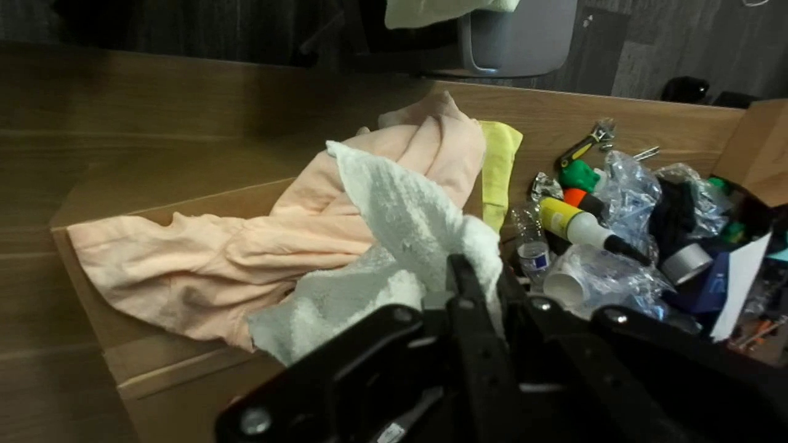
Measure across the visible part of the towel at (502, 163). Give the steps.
Real span ≈ 19.5 cm
Edges: (501, 122), (504, 218)
Apparent span = √((504 - 501)² + (218 - 122)²) = 96 px
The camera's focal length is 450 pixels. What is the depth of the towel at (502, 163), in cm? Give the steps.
Depth = focal length × real span / apparent span = 450 × 19.5 / 96 = 91.4 cm
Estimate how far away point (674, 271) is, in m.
0.98
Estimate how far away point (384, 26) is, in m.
0.85
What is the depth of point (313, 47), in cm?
128.1
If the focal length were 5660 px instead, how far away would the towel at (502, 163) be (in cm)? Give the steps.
Depth = focal length × real span / apparent span = 5660 × 19.5 / 96 = 1149.7 cm
